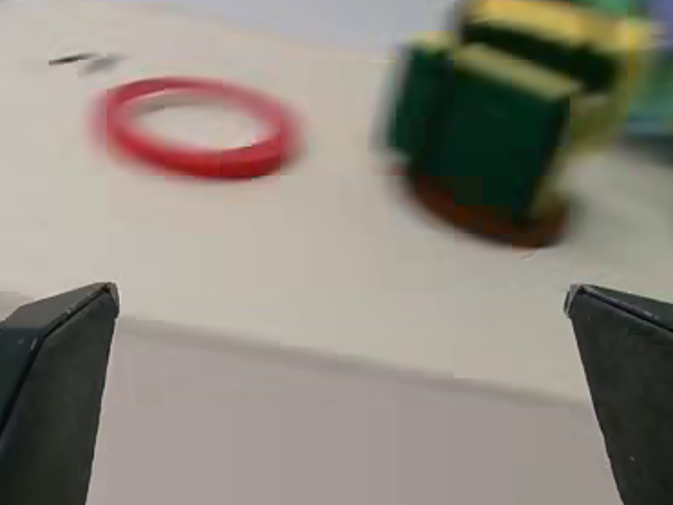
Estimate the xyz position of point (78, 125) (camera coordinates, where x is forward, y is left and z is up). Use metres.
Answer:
(0.416, 0.153, 0.076)

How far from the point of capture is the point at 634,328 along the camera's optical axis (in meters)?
0.09

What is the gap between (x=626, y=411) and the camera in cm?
9.1

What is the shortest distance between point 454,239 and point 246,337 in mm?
152

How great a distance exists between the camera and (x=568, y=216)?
1.449 feet

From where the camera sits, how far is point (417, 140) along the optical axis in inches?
15.84

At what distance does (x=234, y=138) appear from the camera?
427mm

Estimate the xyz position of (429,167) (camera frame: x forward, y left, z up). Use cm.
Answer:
(40.5, -5.1, 4.7)

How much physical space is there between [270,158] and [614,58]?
18.1cm

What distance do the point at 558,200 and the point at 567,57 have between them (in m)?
0.09

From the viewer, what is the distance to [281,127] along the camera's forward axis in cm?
42.7

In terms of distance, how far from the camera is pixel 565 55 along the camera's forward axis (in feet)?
1.21

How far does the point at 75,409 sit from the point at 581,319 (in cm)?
6.9

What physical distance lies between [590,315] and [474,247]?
295 millimetres

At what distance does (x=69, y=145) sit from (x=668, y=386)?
37.3cm

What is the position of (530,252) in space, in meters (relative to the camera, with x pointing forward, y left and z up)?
(0.399, -0.105, 0.000)

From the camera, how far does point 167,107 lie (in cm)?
44.6

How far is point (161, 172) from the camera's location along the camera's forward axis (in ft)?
1.27
